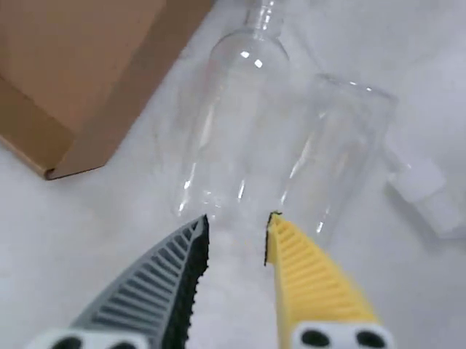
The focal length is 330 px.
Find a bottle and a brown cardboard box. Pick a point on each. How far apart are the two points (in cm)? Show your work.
Bottle: pixel (242, 85), depth ≈ 19.0 cm
Brown cardboard box: pixel (84, 62), depth ≈ 20.1 cm
Difference across the image ≈ 9.7 cm
Depth difference = 20.1 - 19.0 = 1.1 cm
Distance = sqrt(difference across the image^2 + depth difference^2) = sqrt(9.7^2 + 1.1^2) = 9.8 cm
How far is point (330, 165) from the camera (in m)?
0.186
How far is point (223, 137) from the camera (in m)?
0.195
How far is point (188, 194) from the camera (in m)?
0.202
